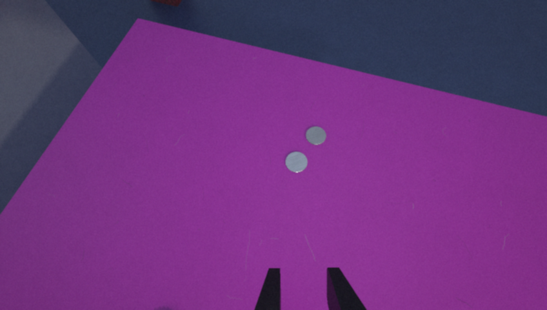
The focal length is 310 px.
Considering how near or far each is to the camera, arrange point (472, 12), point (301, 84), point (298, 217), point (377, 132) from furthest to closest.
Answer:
1. point (472, 12)
2. point (301, 84)
3. point (377, 132)
4. point (298, 217)

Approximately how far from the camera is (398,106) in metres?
0.39

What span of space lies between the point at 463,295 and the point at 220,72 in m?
0.38

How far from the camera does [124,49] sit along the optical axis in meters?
0.45

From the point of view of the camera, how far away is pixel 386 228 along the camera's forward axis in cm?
32.7

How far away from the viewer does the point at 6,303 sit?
1.035 feet

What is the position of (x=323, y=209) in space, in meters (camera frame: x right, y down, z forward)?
(0.055, 0.060, 0.339)

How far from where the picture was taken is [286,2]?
1501 millimetres

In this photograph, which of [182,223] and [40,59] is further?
[40,59]

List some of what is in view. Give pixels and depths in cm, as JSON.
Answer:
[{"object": "coin", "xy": [296, 162], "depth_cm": 36.1}]

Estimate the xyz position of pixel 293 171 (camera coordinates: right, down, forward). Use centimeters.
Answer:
(2.4, 1.9, 35.6)

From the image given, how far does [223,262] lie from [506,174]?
1.073ft

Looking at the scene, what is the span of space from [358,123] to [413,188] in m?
0.10

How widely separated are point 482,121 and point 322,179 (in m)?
0.21

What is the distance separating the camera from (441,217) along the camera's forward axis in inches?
12.95

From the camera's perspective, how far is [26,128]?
1.873ft

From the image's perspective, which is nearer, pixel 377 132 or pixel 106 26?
pixel 377 132

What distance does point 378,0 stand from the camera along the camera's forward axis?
147.6cm
